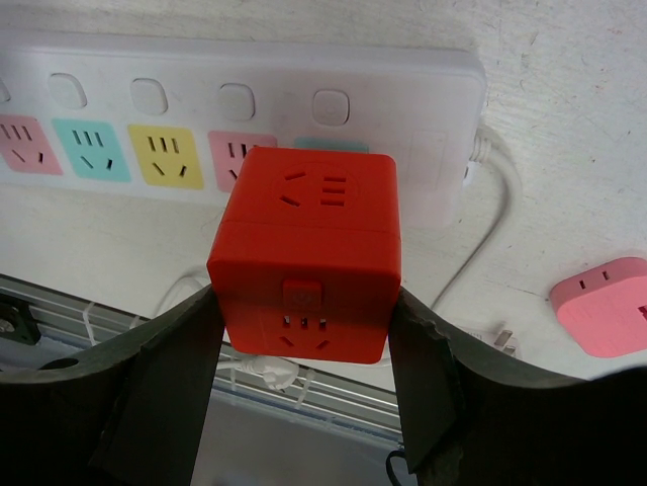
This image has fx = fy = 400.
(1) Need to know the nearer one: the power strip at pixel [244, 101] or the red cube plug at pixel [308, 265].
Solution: the red cube plug
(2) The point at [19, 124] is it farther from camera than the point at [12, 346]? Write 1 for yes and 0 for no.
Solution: 0
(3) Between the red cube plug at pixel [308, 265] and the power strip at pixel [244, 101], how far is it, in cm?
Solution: roughly 9 cm
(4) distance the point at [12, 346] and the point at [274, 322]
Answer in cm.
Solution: roughly 46 cm
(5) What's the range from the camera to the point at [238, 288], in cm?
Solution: roughly 13 cm
